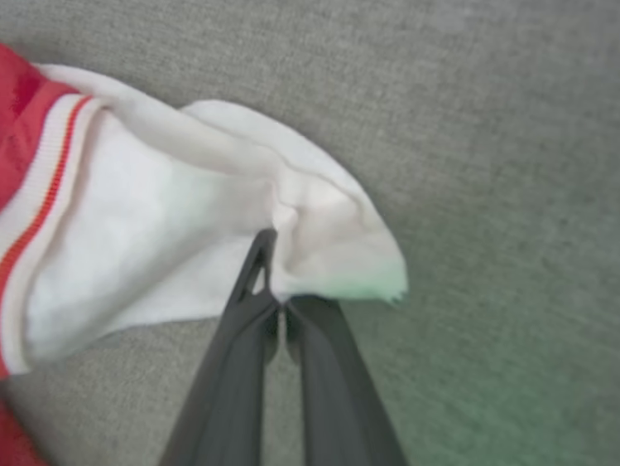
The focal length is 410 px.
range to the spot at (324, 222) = 0.095 m.
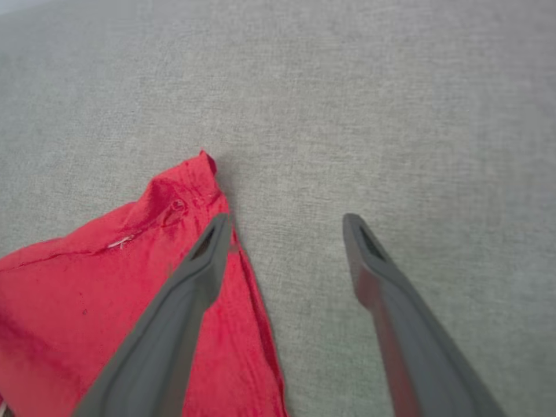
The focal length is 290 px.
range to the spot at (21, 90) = 0.271 m.
